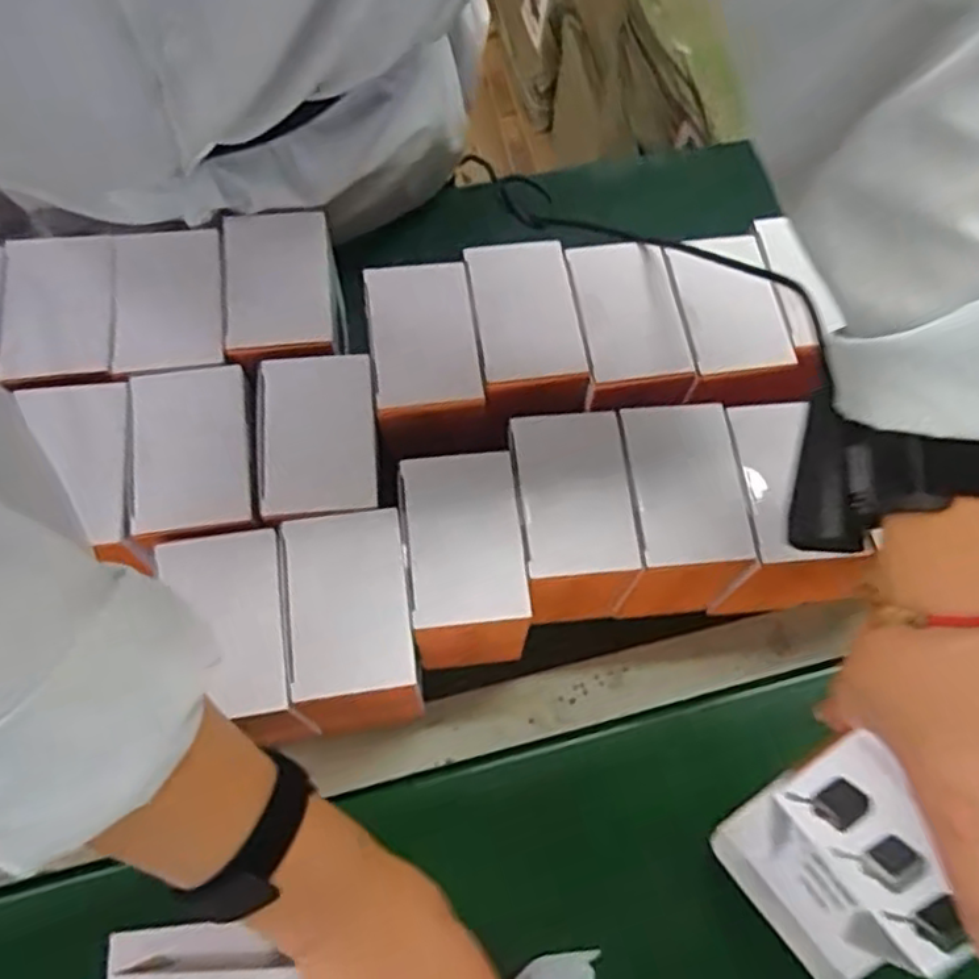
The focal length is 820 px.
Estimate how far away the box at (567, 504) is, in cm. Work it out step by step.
Opposite edges: (565, 414), (591, 619)
True size ≈ 12.8 cm
Size in the image = √((591 - 565)² + (619 - 414)²) = 207 px
Depth = focal length · true size / size in the image = 820 · 12.8 / 207 = 50.7 cm
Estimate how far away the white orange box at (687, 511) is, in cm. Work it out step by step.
Opposite edges: (687, 406), (687, 613)
True size ≈ 12.8 cm
Size in the image = 613 - 406 = 207 px
Depth = focal length · true size / size in the image = 820 · 12.8 / 207 = 50.7 cm
